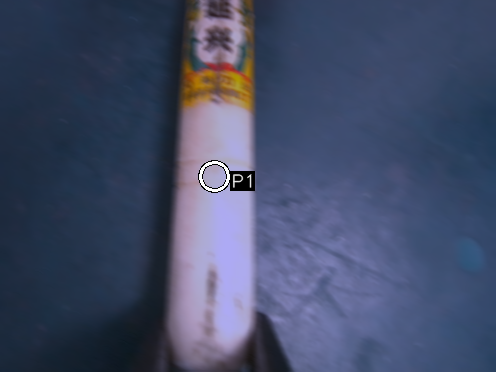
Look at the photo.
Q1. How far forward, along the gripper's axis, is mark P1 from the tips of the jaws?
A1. 0.4 in

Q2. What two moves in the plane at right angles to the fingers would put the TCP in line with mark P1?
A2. right 0.1 in and up 1.8 in

